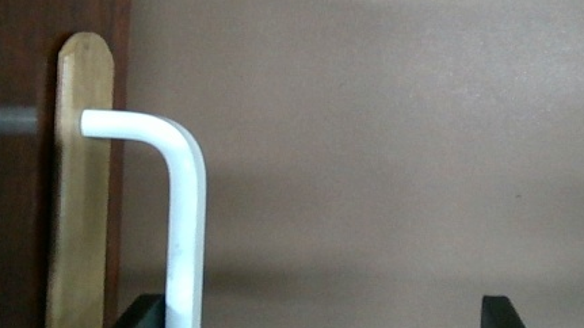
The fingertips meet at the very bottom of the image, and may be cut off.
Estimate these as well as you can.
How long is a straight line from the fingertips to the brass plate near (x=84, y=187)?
8.3 centimetres

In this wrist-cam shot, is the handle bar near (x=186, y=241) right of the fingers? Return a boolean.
False

